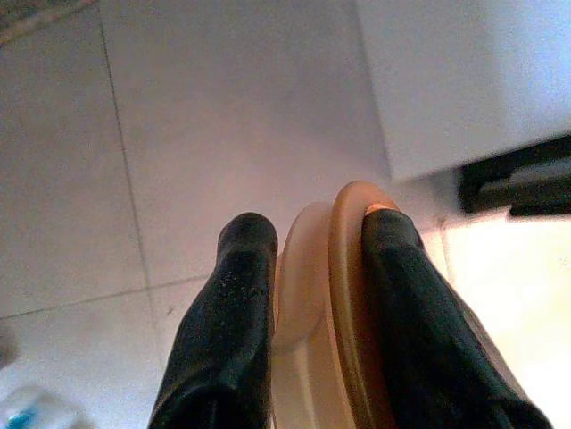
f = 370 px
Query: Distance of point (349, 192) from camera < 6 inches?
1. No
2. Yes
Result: 2
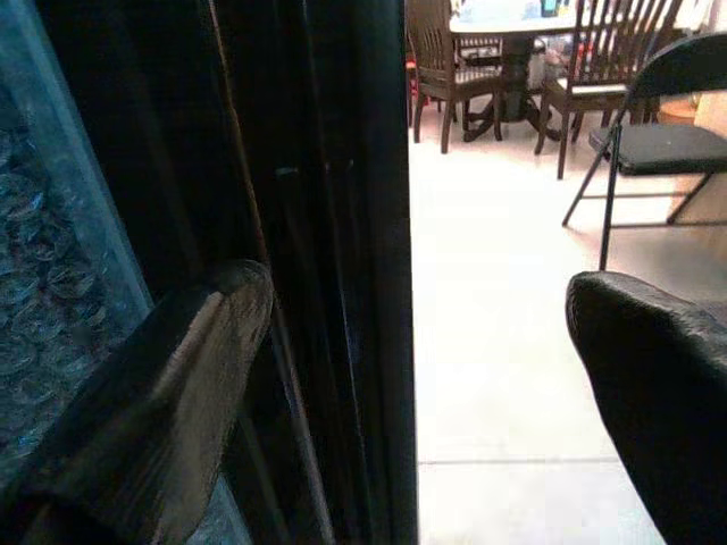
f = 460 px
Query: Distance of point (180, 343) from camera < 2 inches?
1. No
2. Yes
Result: 1
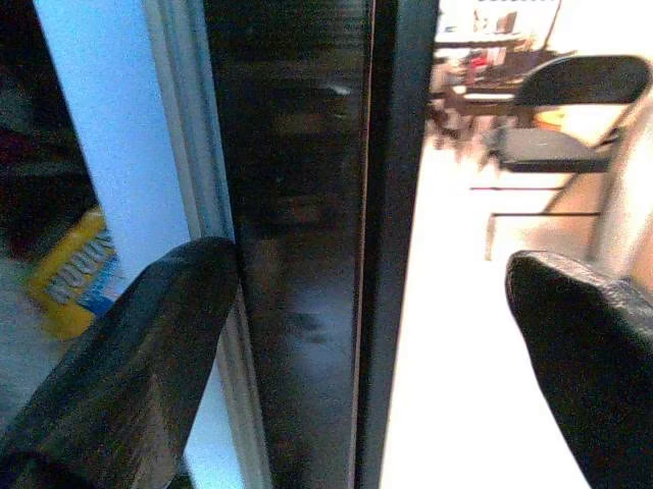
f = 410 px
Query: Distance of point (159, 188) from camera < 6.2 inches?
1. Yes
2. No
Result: 1
